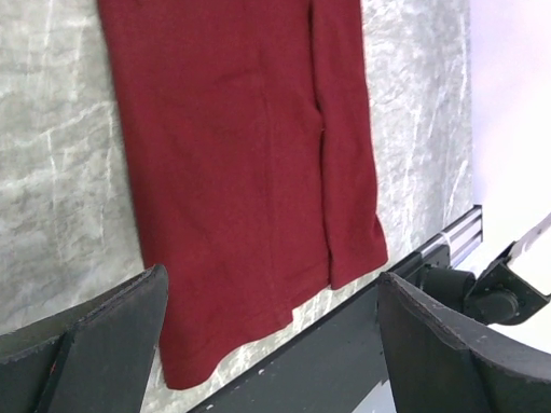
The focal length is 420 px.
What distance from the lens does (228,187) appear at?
0.951 ft

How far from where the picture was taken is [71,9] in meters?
0.216

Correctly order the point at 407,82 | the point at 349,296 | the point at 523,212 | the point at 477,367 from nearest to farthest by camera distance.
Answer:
the point at 477,367 < the point at 349,296 < the point at 407,82 < the point at 523,212

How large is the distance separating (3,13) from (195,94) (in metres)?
0.103

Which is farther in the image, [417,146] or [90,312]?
[417,146]

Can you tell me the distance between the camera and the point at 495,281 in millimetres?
453

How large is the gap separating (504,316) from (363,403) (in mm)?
180

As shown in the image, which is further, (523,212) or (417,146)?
(523,212)

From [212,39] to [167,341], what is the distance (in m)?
0.192

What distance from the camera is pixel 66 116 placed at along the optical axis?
0.215 metres

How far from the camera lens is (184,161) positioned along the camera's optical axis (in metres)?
0.262

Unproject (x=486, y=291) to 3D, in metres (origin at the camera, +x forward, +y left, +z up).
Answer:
(0.459, -0.236, -0.095)

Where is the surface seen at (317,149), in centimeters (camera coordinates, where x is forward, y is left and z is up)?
(36.9, -3.7, 4.9)

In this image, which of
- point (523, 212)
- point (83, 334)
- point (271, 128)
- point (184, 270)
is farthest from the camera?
point (523, 212)

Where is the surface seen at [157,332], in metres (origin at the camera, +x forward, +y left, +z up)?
(0.141, 0.040, -0.042)

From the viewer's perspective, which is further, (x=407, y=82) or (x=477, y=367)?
(x=407, y=82)

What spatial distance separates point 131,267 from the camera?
24.3cm

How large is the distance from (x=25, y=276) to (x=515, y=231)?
0.754 m

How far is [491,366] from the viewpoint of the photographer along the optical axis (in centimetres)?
6.6

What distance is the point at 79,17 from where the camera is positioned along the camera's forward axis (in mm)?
219

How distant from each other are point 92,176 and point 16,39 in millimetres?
70

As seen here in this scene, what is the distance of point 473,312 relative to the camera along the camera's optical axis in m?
0.463

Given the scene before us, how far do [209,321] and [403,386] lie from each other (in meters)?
0.187
